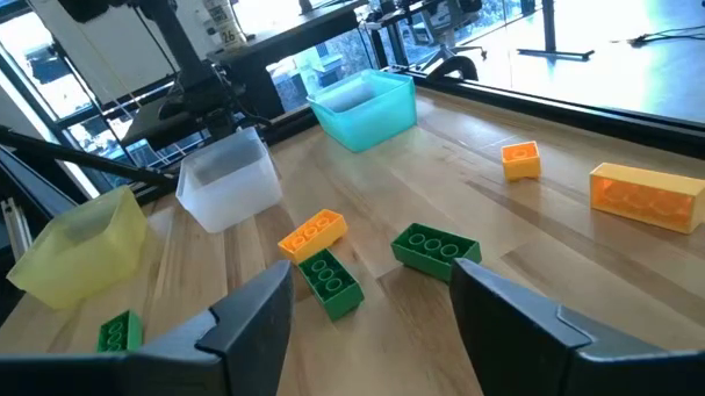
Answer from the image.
[request] Which is safer from a crop that removes the bottom part of the photo, the orange-yellow brick at pixel (520, 155) or the green block at pixel (424, 250)?
[reply] the orange-yellow brick
[request] Suppose a calibration error shifted a marker from the orange-yellow block at pixel (656, 198) to the orange-yellow brick at pixel (520, 155). In which direction is the shift, right or left?
[reply] left
[request] When the orange-yellow block at pixel (656, 198) is spotted after the green block at pixel (424, 250) during a straight side-to-side glance across the photo, toward which side, left or right, is the glance moving?
[reply] right
[request] The orange-yellow brick at pixel (520, 155) lands on which side, right or left, if the image is flipped top-to-bottom?
[reply] right
